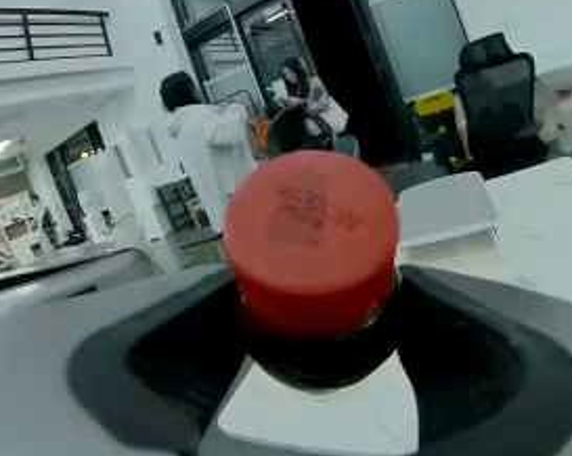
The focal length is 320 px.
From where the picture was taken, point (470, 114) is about one hundred fifty-five centimetres away.
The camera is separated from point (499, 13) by two hundred five centimetres.
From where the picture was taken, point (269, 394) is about fifty centimetres away.
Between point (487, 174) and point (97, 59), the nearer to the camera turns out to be point (487, 174).
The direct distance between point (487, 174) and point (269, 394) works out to one hundred forty-nine centimetres.
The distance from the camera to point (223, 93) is four hundred nine centimetres.
